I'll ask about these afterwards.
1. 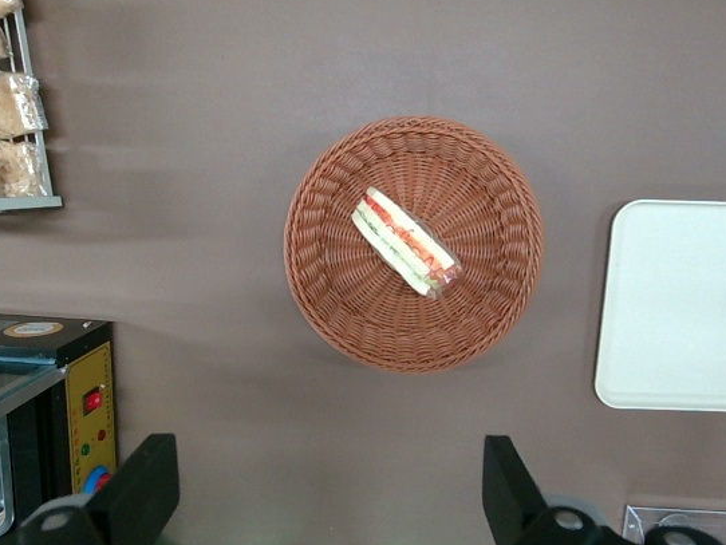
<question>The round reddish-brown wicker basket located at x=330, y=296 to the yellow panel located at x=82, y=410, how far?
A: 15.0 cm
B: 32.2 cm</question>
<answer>B</answer>
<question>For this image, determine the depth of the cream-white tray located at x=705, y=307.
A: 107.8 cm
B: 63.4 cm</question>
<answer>B</answer>
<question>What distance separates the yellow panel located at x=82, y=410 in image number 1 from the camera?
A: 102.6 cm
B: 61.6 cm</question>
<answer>B</answer>
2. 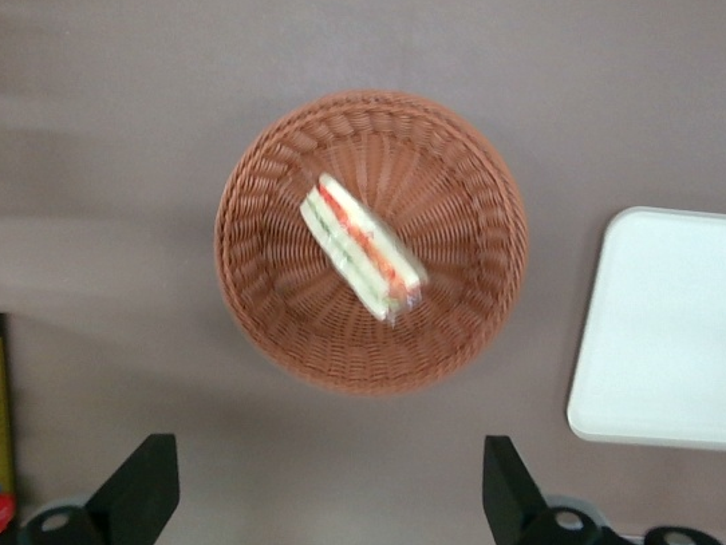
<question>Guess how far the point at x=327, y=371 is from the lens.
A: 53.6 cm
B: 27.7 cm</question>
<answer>A</answer>
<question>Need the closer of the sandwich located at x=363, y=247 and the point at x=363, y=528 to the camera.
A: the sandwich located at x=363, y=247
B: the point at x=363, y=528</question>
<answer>A</answer>
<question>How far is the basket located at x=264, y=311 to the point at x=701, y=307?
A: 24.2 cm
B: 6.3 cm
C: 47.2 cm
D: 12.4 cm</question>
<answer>C</answer>
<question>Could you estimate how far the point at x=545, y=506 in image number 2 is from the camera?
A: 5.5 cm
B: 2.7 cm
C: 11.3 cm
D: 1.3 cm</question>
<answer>C</answer>
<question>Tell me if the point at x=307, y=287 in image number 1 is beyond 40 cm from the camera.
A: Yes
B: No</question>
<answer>A</answer>
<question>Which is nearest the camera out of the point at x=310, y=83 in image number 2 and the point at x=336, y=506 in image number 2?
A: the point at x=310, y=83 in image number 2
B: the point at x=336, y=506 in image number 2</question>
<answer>A</answer>
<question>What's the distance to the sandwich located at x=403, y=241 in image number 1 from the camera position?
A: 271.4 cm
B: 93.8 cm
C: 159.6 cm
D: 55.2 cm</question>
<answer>D</answer>
